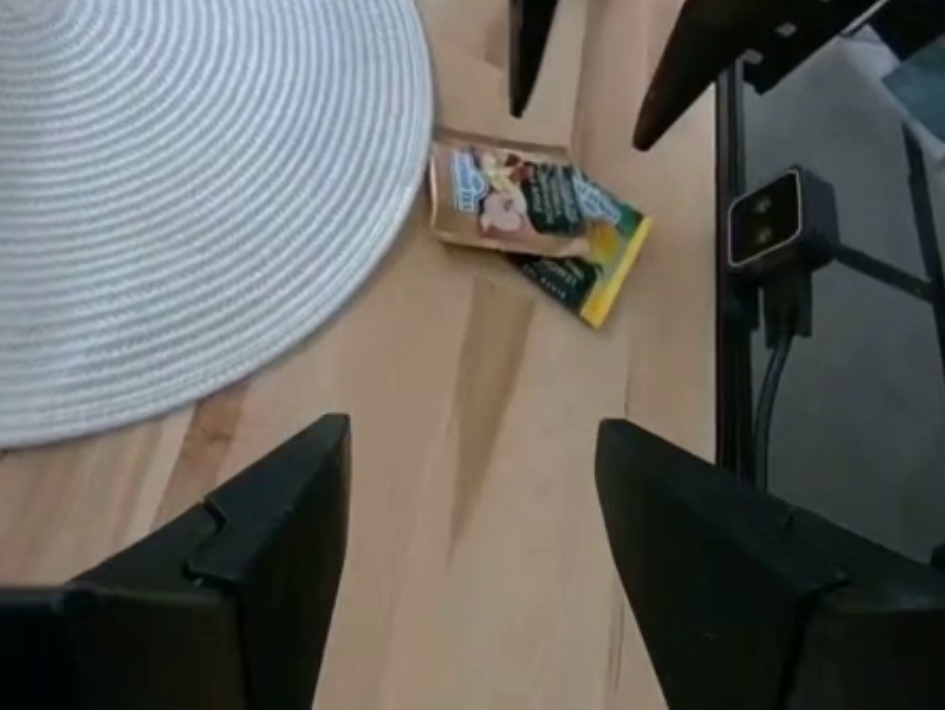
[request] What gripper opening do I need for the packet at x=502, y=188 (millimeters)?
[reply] 72 mm.
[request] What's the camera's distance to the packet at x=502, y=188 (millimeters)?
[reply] 318 mm.
